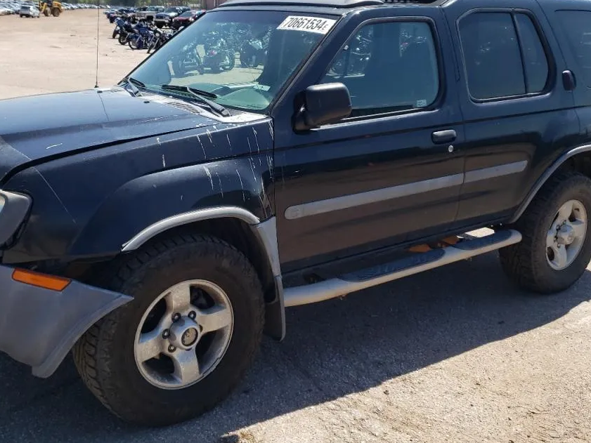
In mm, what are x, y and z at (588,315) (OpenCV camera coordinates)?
(1950, 625, 4985)

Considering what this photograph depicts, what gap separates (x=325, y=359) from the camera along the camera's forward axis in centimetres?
417

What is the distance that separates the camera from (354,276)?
4.02 meters

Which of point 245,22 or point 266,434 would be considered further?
point 245,22

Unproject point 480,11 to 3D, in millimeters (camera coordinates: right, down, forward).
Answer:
(1160, -1321, 4594)

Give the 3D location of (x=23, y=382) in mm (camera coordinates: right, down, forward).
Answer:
(-1374, 813, 3664)

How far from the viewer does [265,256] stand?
3551 millimetres

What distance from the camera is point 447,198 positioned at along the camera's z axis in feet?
14.5

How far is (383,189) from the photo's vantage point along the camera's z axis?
4029mm

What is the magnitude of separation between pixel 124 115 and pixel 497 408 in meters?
2.37

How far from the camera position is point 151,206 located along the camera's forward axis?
308cm

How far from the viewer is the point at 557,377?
412cm

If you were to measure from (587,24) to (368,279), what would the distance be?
282cm

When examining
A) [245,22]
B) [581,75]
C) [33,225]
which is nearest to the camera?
[33,225]

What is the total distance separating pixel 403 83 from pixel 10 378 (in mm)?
2649

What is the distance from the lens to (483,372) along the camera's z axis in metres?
4.14

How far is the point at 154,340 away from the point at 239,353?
0.47m

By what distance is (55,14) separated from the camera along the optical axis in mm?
72129

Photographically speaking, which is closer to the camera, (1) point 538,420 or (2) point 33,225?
(2) point 33,225

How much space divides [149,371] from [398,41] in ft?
7.49

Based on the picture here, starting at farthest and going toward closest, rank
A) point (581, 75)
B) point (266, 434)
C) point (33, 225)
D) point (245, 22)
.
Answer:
point (581, 75) → point (245, 22) → point (266, 434) → point (33, 225)

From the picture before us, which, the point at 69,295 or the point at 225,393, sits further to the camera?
the point at 225,393

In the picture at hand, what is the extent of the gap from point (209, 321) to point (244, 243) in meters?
0.43
